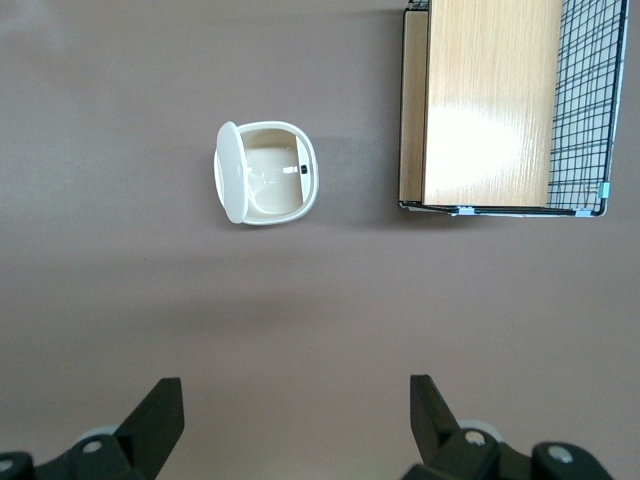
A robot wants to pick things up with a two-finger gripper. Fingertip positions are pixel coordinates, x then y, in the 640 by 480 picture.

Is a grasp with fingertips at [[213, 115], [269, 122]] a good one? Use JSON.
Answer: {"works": false, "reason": "slips"}

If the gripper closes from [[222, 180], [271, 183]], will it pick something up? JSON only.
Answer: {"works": true}

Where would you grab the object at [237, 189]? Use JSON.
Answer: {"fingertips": [[200, 174], [262, 162]]}

